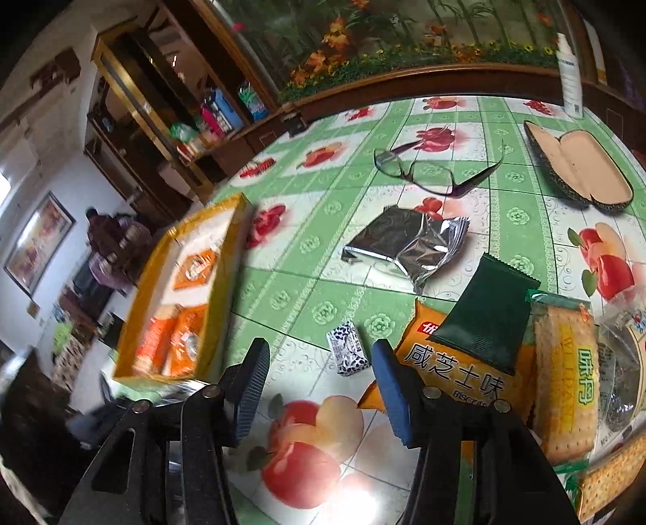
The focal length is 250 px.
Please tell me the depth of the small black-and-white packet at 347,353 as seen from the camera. Somewhere near 17 cm.
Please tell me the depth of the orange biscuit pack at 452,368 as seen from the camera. Somewhere near 11 cm.
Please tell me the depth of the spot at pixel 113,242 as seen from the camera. Somewhere near 228 cm.
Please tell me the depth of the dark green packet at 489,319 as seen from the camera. Somewhere near 12 cm.
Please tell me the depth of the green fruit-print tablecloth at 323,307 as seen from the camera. Somewhere near 21 cm.
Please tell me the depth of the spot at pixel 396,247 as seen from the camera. Somewhere near 17 cm.
